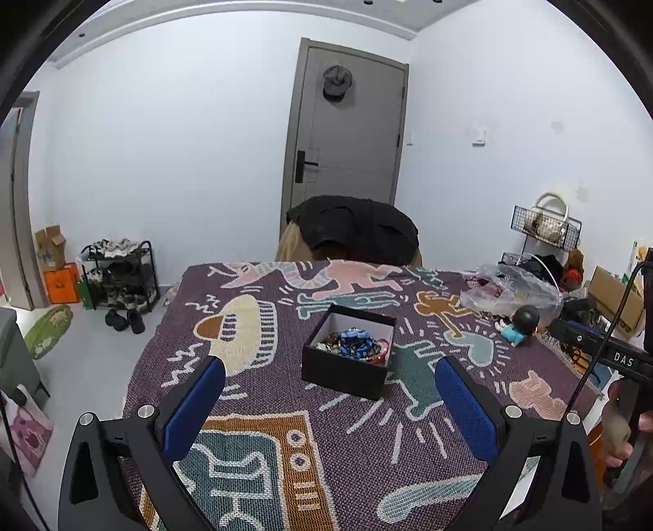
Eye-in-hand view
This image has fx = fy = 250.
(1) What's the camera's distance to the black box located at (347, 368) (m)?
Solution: Approximately 0.279 m.
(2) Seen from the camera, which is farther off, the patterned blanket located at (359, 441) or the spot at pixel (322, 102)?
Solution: The spot at pixel (322, 102).
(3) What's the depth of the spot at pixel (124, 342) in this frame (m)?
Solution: Approximately 1.213 m.
